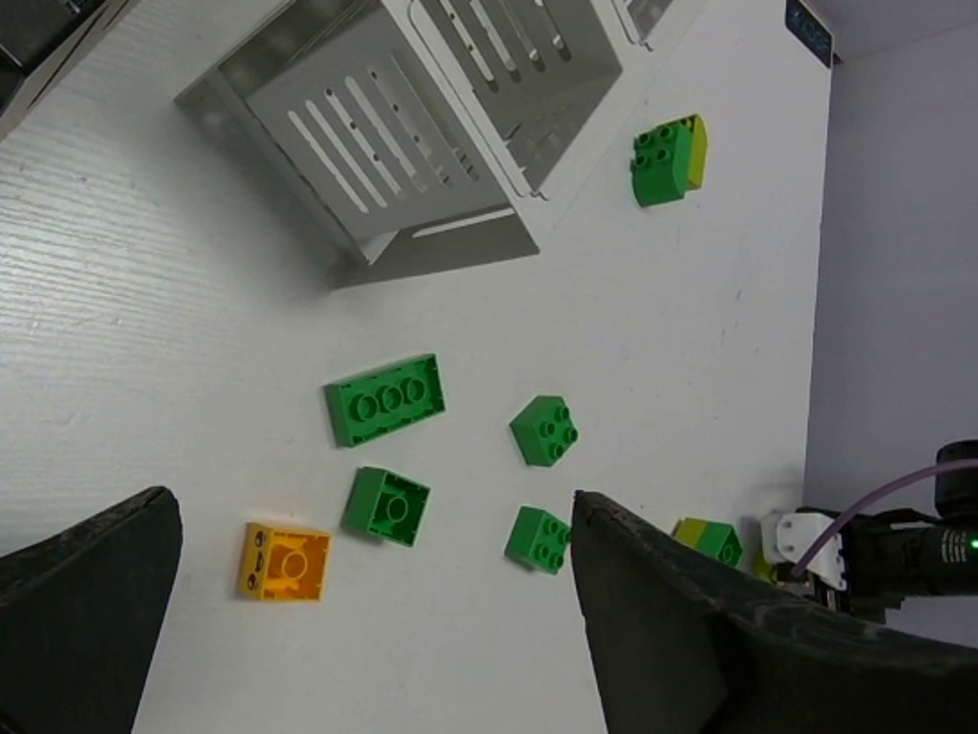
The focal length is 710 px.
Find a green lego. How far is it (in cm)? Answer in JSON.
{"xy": [377, 402], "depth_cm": 35.0}
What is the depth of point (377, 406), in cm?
35.1
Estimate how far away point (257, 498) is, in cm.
32.4
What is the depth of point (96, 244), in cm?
27.4
